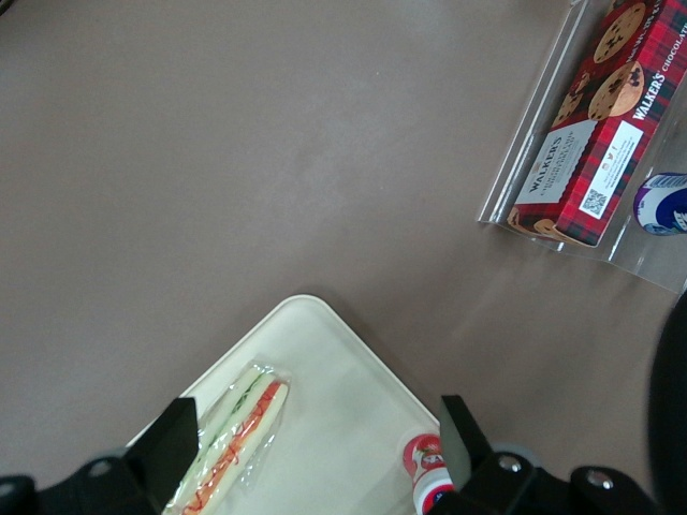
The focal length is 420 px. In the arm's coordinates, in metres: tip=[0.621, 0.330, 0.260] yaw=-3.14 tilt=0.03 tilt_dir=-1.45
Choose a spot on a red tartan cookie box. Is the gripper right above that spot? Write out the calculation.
Red tartan cookie box: at (628, 77)
Going straight down, the gripper lands at: (341, 286)
Error right in the image ≈ 0.215 m
Error up in the image ≈ 0.168 m
Image right, in the arm's axes = (cos(yaw), sin(yaw)) = (cos(-3.14), sin(-3.14)) = (-1.000, -0.002)
Image up, in the arm's axes = (-sin(yaw), cos(yaw)) = (0.002, -1.000)
Move = error right × image right + error up × image up = 0.215 × (-1.000, -0.002) + 0.168 × (0.002, -1.000) = (-0.215, -0.168) m
Goal = tip + move = (0.621, 0.330) + (-0.215, -0.168) = (0.406, 0.162) m
Distance to move = √((-0.215)² + (-0.168)²) = 0.273 m
Lined up (within 0.02 m)? 0.273 ≥ 0.02, so no
